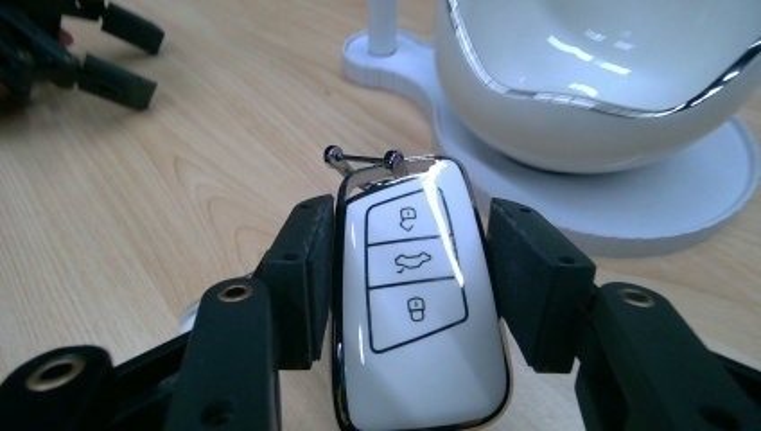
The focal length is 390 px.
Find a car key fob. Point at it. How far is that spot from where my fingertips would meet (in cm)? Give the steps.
Where the fingertips would meet: at (410, 238), depth ≈ 11.2 cm
Car key fob: at (420, 372), depth ≈ 8.4 cm
Ahead = object depth − fingertip depth = 8.4 − 11.2 = -2.8 cm
Right of the fingertips ≈ 0.0 cm
Down from the fingertips ≈ 2.7 cm
Distance = √(ahead² + right² + down²) = √((-2.8)² + 0.0² + 2.7²) = 3.9 cm
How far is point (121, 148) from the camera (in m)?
0.247
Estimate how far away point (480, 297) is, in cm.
9.1
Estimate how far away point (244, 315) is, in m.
0.063
